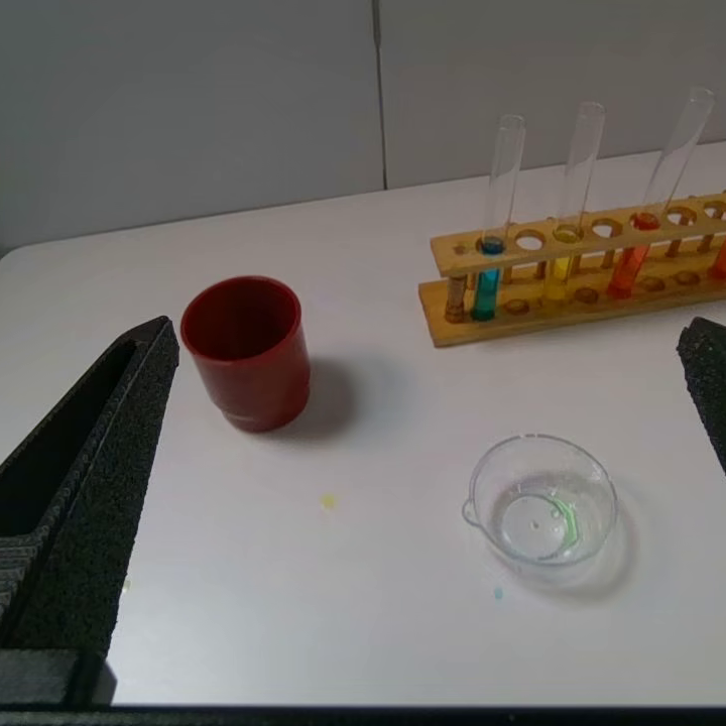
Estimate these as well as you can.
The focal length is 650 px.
Q1. What's the dark red cup's width (mm)?
A1. 72

Q2. From where this photo was taken, how far away is the dark red cup (mm)?
A2. 484

Q3. What is the real-world size of the dark red cup at its longest (mm)?
A3. 111

